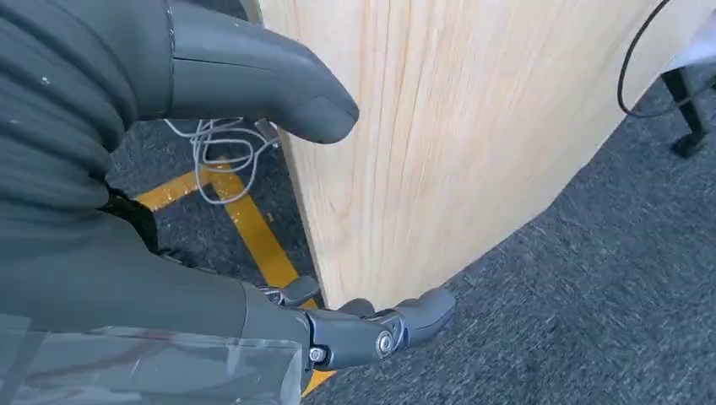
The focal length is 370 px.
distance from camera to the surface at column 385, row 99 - 20.2 cm
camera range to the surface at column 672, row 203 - 65.4 cm
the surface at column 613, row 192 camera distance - 65.3 cm
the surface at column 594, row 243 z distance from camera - 60.7 cm
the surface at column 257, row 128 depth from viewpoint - 75.0 cm
